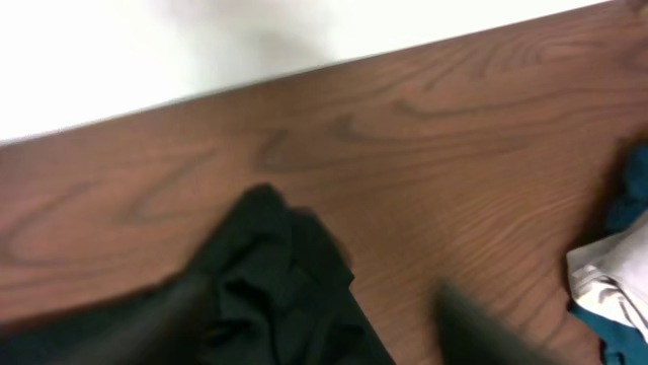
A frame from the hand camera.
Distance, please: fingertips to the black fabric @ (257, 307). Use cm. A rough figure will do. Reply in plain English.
The gap from the gripper tips to the black fabric @ (257, 307) is around 22 centimeters.
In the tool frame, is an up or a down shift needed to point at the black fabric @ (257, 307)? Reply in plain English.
In the tool frame, pointing straight at the black fabric @ (257, 307) requires the gripper to move down.
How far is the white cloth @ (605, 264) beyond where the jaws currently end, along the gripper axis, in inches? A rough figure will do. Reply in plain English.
In the pointing direction, the distance still to close between the jaws and the white cloth @ (605, 264) is 7 inches.
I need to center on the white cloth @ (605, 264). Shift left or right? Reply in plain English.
In this image, the white cloth @ (605, 264) sits on the gripper's right.
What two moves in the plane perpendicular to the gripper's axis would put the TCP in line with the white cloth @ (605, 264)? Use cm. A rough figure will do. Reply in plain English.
The sideways and vertical offset from the gripper's axis to the white cloth @ (605, 264) is 26 centimeters right and 12 centimeters down.
